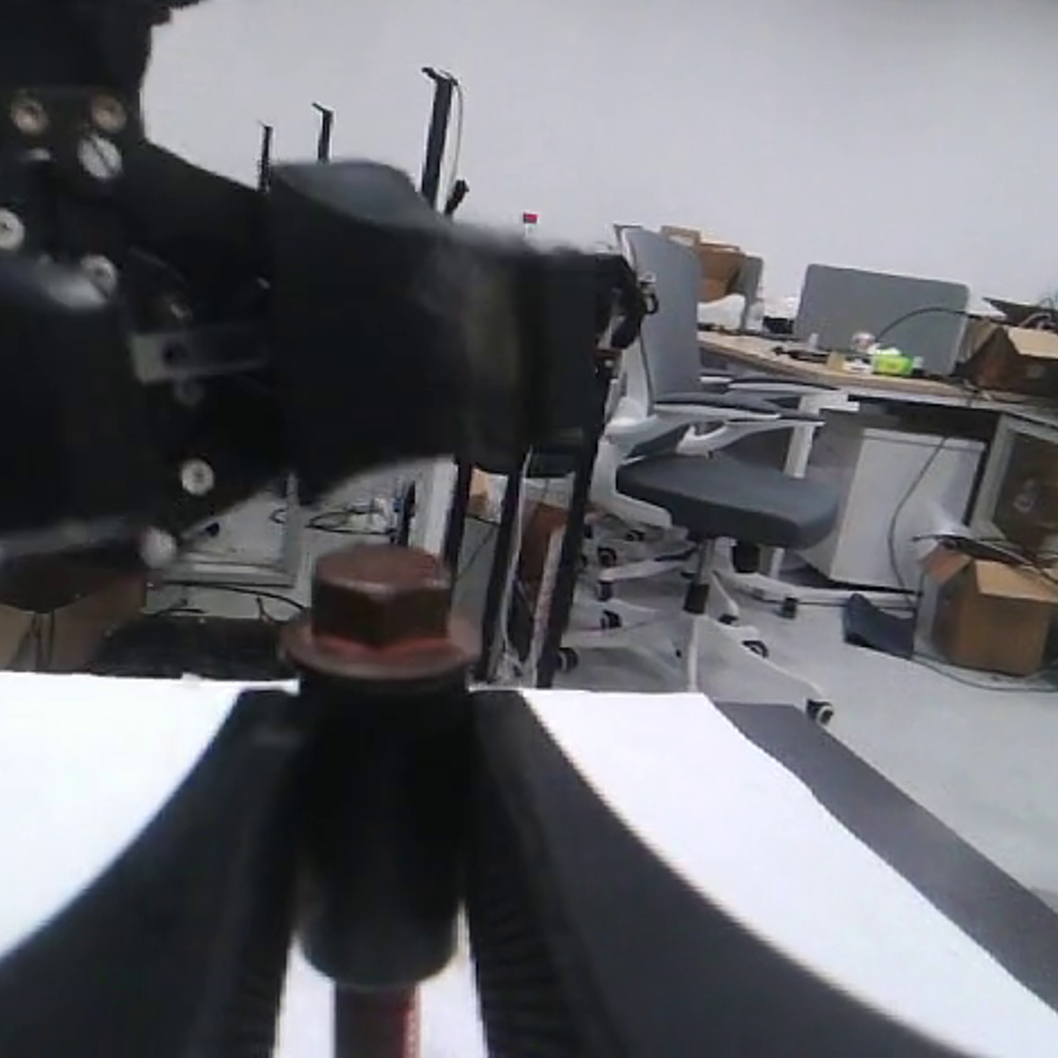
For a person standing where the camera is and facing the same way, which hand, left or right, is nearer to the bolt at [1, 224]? Left
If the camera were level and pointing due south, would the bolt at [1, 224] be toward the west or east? East
